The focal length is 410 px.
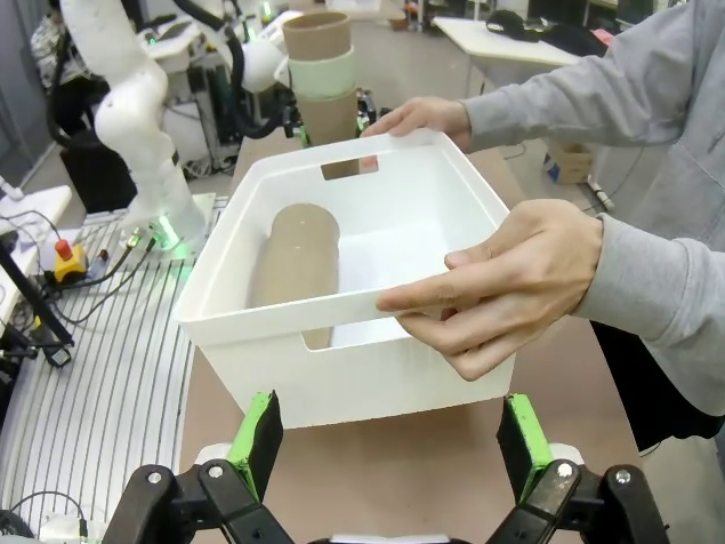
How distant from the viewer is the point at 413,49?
440.8 centimetres

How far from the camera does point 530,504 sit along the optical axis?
79 mm

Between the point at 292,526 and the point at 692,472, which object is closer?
the point at 292,526

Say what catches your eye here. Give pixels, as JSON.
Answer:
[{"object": "brown cylinder", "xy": [296, 262]}]

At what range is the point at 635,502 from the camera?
2.74 inches

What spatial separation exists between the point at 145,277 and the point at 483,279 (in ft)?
2.83

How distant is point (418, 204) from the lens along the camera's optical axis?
0.52m

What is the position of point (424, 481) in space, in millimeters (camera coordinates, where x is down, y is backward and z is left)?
(244, -432, -72)

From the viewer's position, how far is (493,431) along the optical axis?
1.543ft

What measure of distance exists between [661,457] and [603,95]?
149.3cm

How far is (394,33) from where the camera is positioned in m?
4.96

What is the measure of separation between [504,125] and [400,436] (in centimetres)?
40.6

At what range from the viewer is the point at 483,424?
478 millimetres

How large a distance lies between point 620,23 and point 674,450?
4.66 meters

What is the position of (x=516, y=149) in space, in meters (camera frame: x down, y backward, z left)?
(-0.883, -2.710, -1.098)

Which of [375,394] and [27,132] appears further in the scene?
[27,132]

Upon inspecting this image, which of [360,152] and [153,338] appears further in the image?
[153,338]

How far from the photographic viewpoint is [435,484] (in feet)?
1.41
